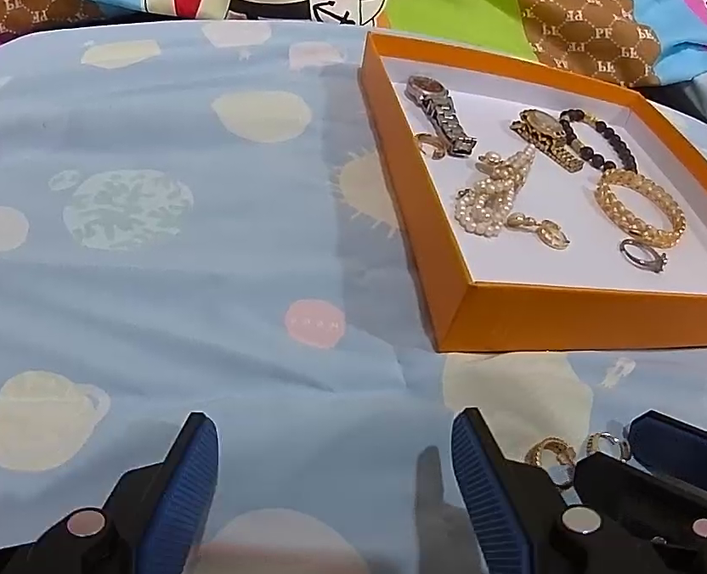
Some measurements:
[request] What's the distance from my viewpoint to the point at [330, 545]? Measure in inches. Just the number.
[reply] 4.7
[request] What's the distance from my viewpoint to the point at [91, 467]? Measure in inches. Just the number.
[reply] 4.7
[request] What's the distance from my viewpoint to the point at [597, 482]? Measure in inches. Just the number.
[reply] 5.2
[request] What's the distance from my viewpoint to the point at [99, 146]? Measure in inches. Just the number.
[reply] 8.2
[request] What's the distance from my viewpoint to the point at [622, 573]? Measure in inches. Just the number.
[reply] 2.5
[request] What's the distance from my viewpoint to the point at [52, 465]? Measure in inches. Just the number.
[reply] 4.5
